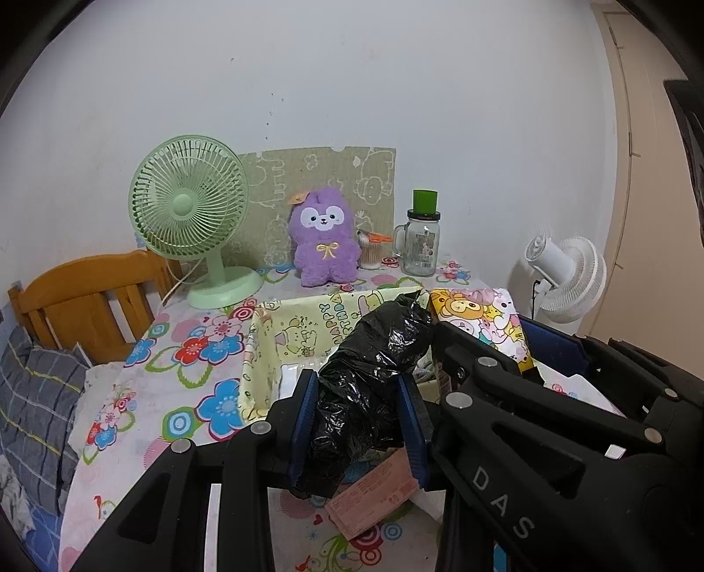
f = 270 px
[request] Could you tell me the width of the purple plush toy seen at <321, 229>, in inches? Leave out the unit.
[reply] 4.9
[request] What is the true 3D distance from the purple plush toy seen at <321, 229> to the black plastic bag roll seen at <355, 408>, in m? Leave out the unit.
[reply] 0.469
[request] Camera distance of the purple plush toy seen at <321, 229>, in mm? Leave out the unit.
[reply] 526
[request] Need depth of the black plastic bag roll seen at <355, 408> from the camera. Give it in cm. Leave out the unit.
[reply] 10.7
